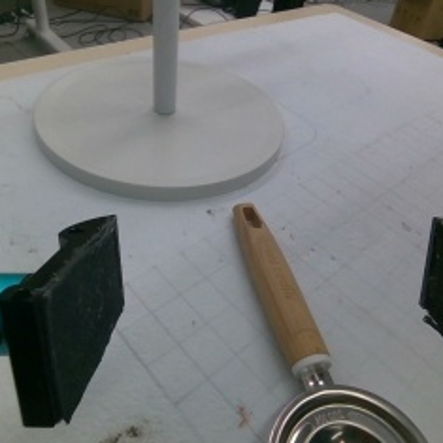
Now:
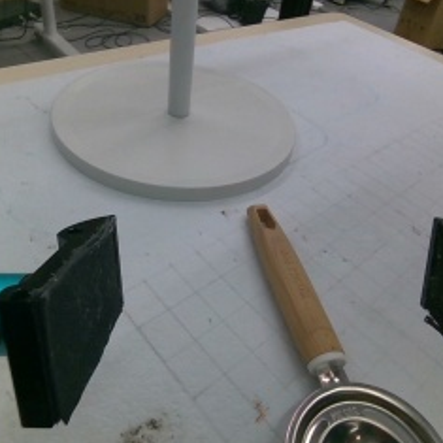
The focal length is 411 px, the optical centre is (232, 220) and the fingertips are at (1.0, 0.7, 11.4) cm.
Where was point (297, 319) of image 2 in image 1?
[282, 321]
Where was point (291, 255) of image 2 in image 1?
[277, 254]
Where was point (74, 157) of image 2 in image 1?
[56, 157]
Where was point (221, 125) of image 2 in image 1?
[208, 122]
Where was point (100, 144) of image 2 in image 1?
[84, 143]
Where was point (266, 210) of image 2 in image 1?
[253, 208]
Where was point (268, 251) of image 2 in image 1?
[253, 251]
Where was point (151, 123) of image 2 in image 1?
[137, 121]
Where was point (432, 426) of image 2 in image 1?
[419, 429]
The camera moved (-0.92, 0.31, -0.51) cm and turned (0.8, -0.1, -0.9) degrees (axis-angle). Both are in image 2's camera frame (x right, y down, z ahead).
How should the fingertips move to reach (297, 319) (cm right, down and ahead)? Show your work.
Match in image 1: (282, 321)
Lens distortion: small
Without the rotation = (282, 321) rotated by (-0.8, 0.1, 0.9) degrees = (281, 328)
Shift in x = 281 - 297 = -16 px
Pixels from centre = 281 - 232 = 49 px
Depth = (focal length · move right - pixels from centre · move ahead) / shift = (411 · (-0.92) - 49 · (-0.51)) / (-16) = (-378.12 - (-24.99)) / (-16) = -353.13 / (-16) = 22.1 cm
Right of the camera = (x - centre x) · depth / focal length = (297 - 232) · 22.1 / 411 = 3.5 cm
Down from the camera = (y - centre y) · depth / focal length = (319 - 220) · 22.1 / 411 = 5.3 cm
From the fingertips = (right, down, depth) - fingertips = (3.5, 5.3, 22.1) - (1.0, 0.7, 11.4) = (2.5, 4.6, 10.7) cm
Between the fingers? no
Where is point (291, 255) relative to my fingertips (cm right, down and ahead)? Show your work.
Match in image 1: (277, 254)
Lens distortion: small
Without the rotation = (277, 254) rotated by (-0.8, 0.1, 0.9) degrees = (277, 261)
Shift in x = 277 - 291 = -14 px
Pixels from centre = 277 - 232 = 45 px
Depth = (focal length · move right - pixels from centre · move ahead) / shift = (411 · (-0.92) - 45 · (-0.51)) / (-14) = (-378.12 - (-22.95)) / (-14) = -355.17 / (-14) = 25.4 cm
Right of the camera = (x - centre x) · depth / focal length = (291 - 232) · 25.4 / 411 = 3.6 cm
Down from the camera = (y - centre y) · depth / focal length = (255 - 220) · 25.4 / 411 = 2.2 cm
From the fingertips = (right, down, depth) - fingertips = (3.6, 2.2, 25.4) - (1.0, 0.7, 11.4) = (2.6, 1.5, 14.0) cm
Between the fingers? no
